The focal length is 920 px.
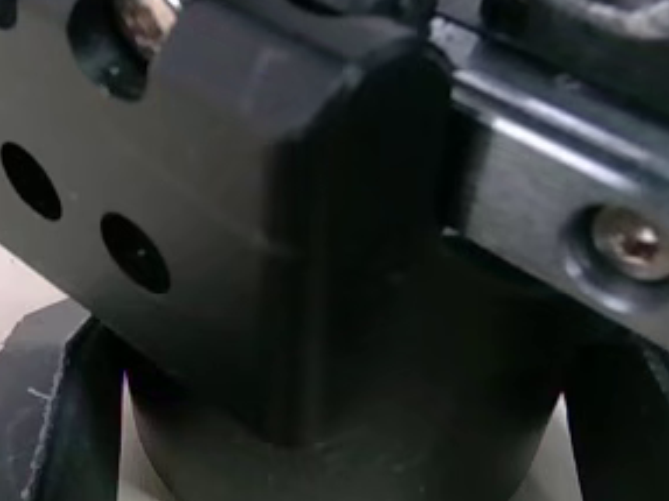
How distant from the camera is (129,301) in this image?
0.200 ft

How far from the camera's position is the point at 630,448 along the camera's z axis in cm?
7.7

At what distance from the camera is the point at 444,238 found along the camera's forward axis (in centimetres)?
5.8

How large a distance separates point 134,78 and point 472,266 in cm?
2.4

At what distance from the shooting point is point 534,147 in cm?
5.2

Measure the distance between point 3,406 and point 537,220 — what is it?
42mm

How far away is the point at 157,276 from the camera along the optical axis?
0.060m

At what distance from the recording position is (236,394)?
0.059 metres

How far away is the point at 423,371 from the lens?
2.55 inches

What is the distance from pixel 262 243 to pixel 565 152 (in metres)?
0.017

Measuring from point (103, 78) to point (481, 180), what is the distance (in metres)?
0.023

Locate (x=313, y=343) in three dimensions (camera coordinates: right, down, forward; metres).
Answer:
(-0.001, 0.006, 0.055)

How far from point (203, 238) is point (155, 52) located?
1.1cm

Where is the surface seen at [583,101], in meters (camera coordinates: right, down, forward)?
(0.014, -0.008, 0.052)

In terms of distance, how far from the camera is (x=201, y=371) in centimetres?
6.0

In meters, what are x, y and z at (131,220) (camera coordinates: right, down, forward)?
(-0.013, -0.002, 0.056)

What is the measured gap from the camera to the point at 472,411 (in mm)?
73

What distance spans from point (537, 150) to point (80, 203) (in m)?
0.029
